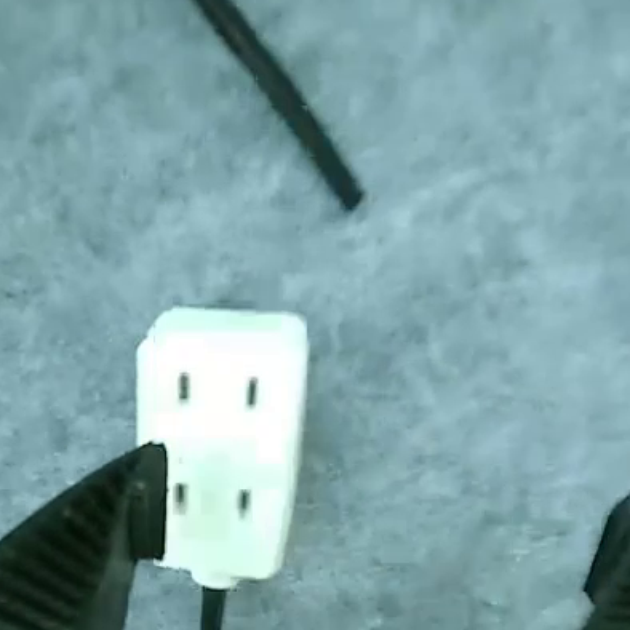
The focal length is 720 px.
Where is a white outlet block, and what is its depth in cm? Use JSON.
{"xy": [223, 432], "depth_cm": 12.8}
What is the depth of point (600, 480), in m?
0.15
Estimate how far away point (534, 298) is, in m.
0.14
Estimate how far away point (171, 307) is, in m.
0.14
